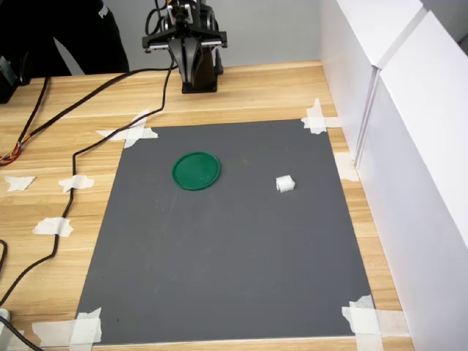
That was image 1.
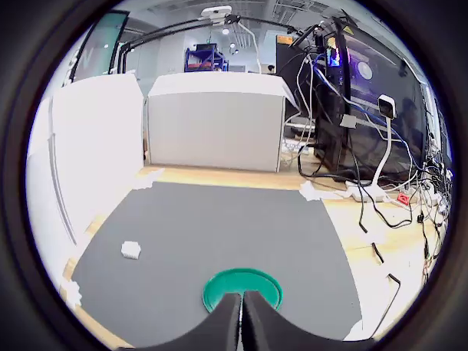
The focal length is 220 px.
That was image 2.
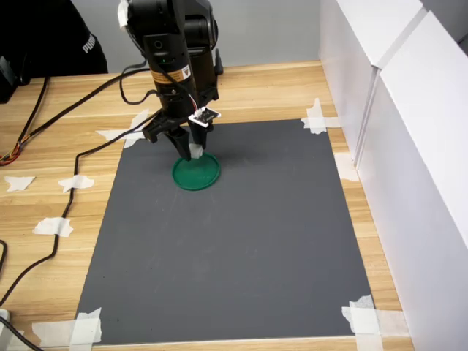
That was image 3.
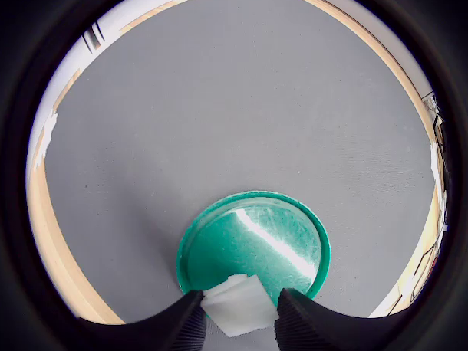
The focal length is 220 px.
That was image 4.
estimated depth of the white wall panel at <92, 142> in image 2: 28.7 cm.
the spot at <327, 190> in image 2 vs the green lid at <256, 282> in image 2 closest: The green lid at <256, 282> in image 2.
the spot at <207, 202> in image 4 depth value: 11.4 cm.
